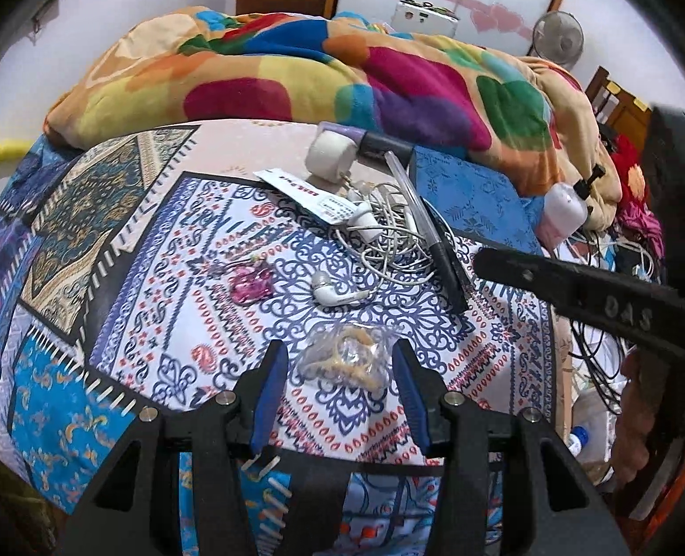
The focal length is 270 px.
Along the viewing direction, how far away is the white paper slip at (305, 195), in mm?
178mm
What's the distance from my viewpoint to the dark tube at (376, 144), in mm?
207mm
How far does the white paper slip at (305, 195) sit from the patterned bedspread at (173, 268), in mm?
102mm
Of the colourful blanket at (296, 78) and the point at (385, 284), is the latter farther from the camera?
nope
Which is closer to where the photo was taken from, the patterned bedspread at (173, 268) or the tape roll at (329, 155)?
the patterned bedspread
How far is the point at (136, 235) from where the picture was taken, in mm?
159mm
What is the distance between the camera and the point at (440, 117), in mm?
264mm
Of the point at (403, 467) and the point at (482, 399), which is a longer way from the camera?
the point at (482, 399)
